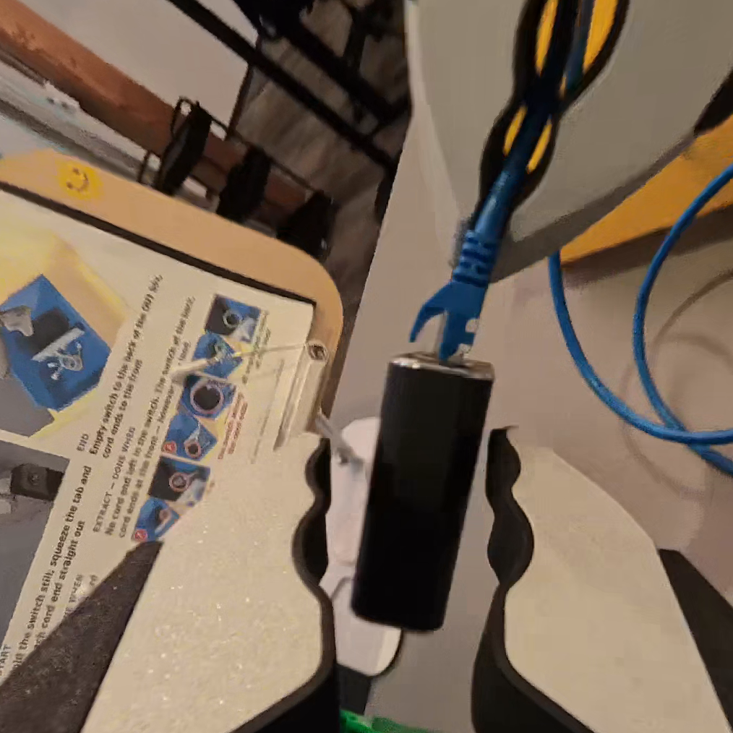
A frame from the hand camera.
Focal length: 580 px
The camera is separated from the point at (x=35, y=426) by 36.1 cm.
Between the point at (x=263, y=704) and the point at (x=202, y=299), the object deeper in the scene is the point at (x=202, y=299).
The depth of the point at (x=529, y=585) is 7.8 cm.
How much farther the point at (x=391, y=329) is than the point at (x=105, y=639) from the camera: 55.1 cm.
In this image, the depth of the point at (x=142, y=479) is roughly 36.5 cm.
